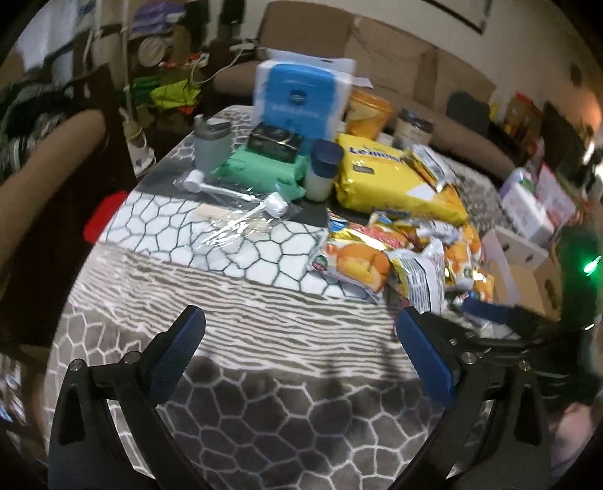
Point 397,372 and point 127,180: how much farther off is the second one, in inches? Reply in plain English.

About 21.8 in.

For this image, determine the depth of point 332,208. Measure in inches. Reply in plain English.

About 12.8 in.

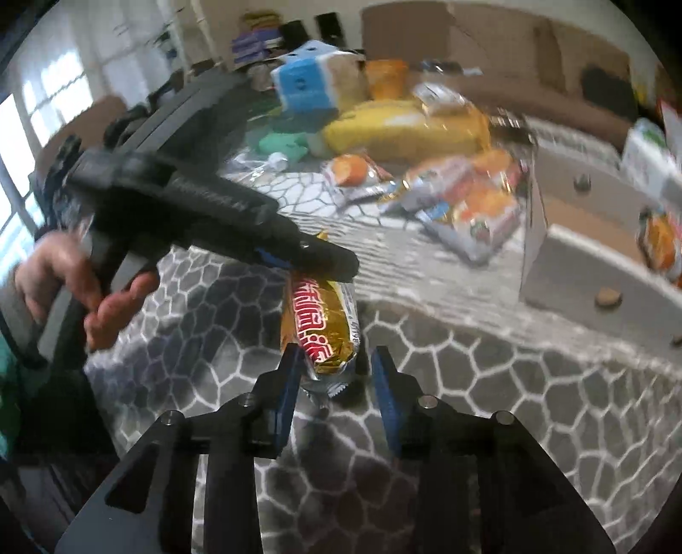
Point 438,438 and point 530,133: how much farther off is the second one, in inches? Reply in plain English.

About 9.2 in.

For this image, determine the depth of point 478,165. Measure in inches. Reply in plain English.

About 9.1 in.

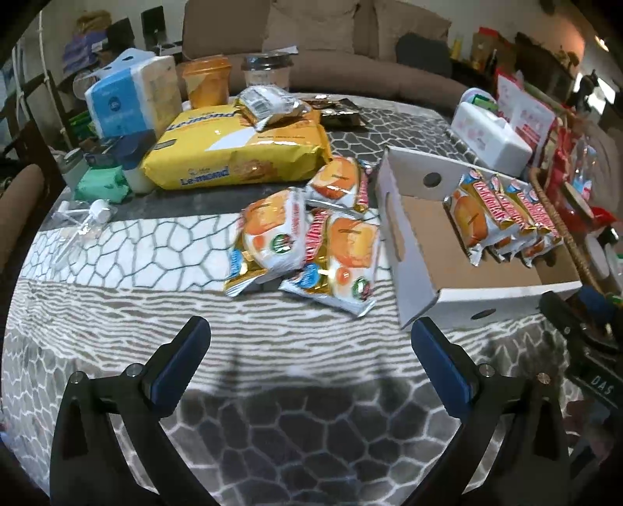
Point 224,394 and point 200,250: how much farther off is the second one, in inches? Reply in plain English.

About 2.9 in.

For this image, determine the depth of point 307,246. Measure in inches. Reply in plain English.

About 7.5 in.

